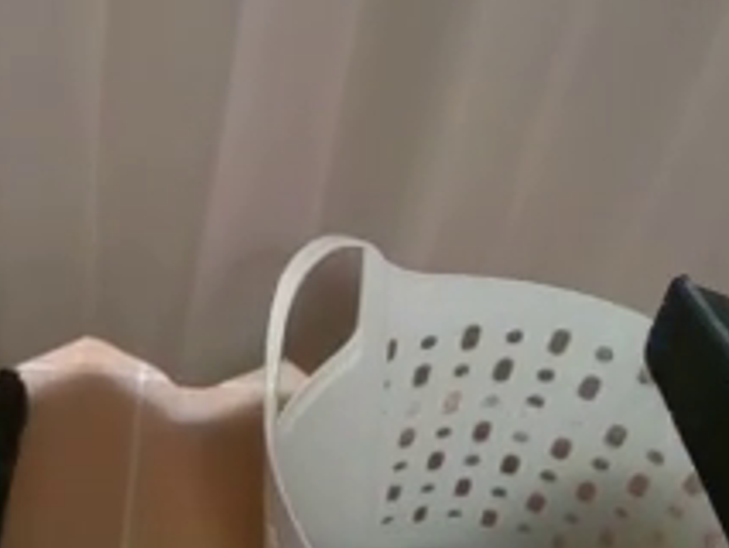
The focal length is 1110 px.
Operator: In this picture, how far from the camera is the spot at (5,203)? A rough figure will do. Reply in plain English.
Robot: Along the camera's viewing axis, the spot at (5,203) is 97 centimetres out.
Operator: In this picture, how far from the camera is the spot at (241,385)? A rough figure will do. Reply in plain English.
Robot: Along the camera's viewing axis, the spot at (241,385) is 119 centimetres out.
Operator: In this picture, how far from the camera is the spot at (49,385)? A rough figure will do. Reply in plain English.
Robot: Along the camera's viewing axis, the spot at (49,385) is 116 centimetres out.
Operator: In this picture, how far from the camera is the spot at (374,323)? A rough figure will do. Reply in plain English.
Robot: Along the camera's viewing axis, the spot at (374,323) is 83 centimetres out.
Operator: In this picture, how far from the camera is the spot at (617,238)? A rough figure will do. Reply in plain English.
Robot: Along the camera's viewing axis, the spot at (617,238) is 108 centimetres out.
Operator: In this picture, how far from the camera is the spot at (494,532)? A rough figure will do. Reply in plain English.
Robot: Along the camera's viewing axis, the spot at (494,532) is 103 centimetres out.
